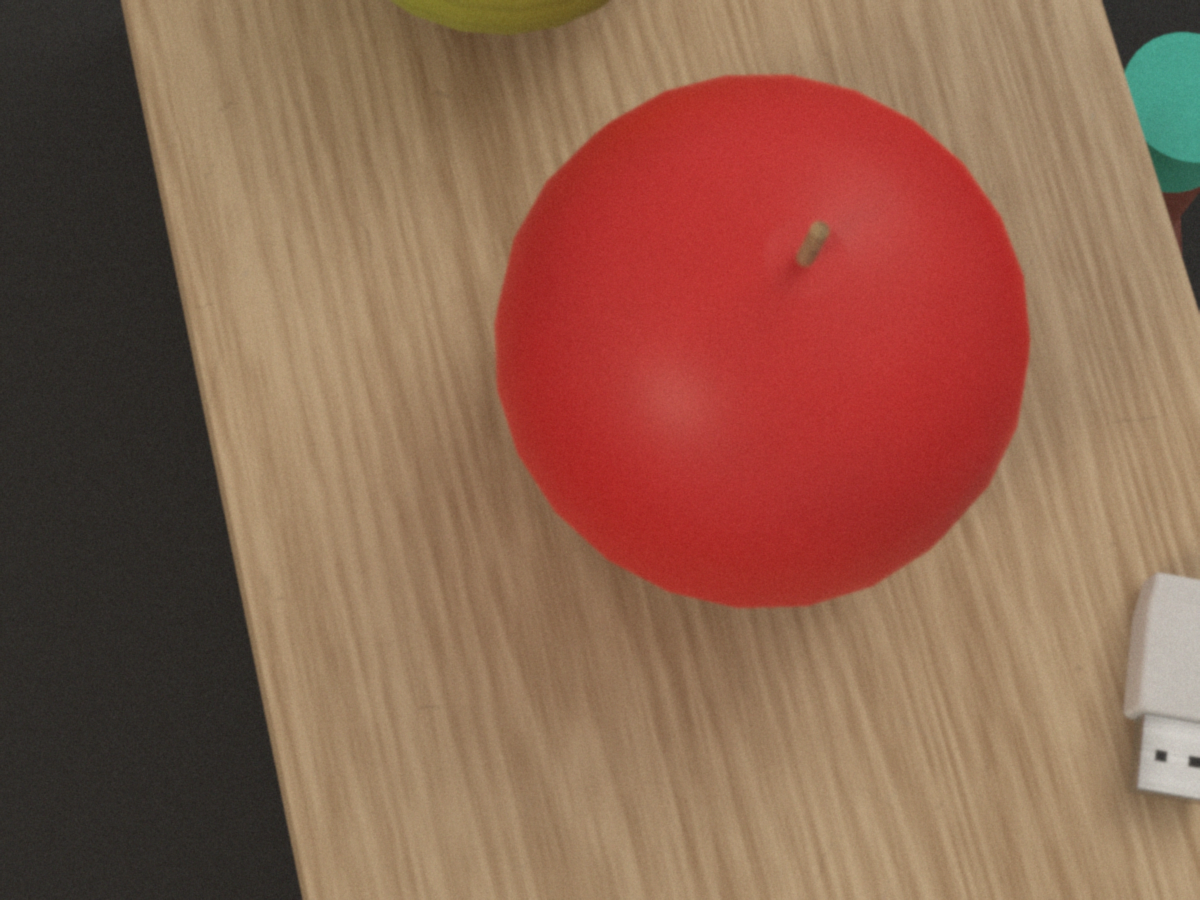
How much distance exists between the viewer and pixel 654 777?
36.9cm

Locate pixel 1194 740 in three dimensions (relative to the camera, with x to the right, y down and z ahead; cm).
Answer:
(9.2, 4.5, 37.2)

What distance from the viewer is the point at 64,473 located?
70.0cm

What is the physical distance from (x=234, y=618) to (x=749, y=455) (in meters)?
0.40

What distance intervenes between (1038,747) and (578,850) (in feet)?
0.24

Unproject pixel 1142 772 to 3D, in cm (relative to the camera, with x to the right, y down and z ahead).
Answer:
(8.3, 5.0, 37.0)

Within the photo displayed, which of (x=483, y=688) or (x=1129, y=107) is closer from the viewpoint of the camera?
(x=483, y=688)

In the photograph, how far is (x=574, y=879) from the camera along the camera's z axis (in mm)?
363

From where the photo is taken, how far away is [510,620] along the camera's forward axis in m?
0.37

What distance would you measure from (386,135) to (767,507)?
0.358 ft

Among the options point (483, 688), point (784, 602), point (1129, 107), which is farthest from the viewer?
point (1129, 107)

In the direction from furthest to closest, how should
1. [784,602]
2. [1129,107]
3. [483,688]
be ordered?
[1129,107], [483,688], [784,602]

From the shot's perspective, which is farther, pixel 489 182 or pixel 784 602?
pixel 489 182

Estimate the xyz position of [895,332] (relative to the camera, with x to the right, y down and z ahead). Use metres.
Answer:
(0.039, -0.016, 0.318)

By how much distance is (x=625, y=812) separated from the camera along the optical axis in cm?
36.7

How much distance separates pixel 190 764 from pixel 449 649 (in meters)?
0.33

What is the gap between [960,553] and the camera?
1.257ft

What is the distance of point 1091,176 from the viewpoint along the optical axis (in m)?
0.40

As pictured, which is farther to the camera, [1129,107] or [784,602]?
[1129,107]

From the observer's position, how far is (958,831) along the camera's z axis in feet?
1.22

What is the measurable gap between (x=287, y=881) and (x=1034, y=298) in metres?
0.35

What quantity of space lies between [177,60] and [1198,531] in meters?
0.18

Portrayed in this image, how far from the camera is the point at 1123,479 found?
39.0 centimetres
